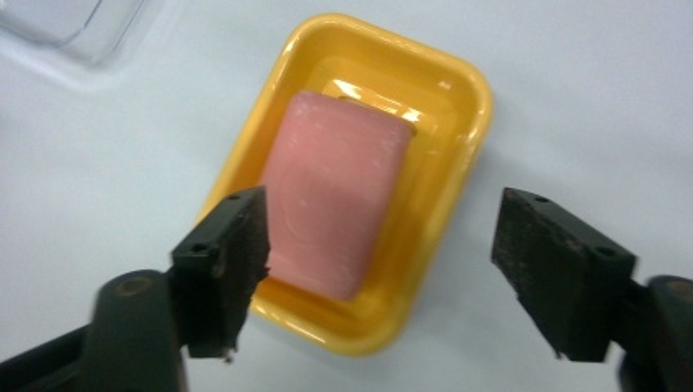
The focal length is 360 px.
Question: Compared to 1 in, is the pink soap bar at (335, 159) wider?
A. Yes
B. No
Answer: A

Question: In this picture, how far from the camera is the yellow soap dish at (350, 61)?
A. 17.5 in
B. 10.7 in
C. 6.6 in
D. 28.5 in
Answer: C

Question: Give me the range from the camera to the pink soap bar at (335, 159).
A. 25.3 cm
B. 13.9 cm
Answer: B

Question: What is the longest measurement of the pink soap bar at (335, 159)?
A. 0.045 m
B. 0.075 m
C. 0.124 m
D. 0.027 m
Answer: B

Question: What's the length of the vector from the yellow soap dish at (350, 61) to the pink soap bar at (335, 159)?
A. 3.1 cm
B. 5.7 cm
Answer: B

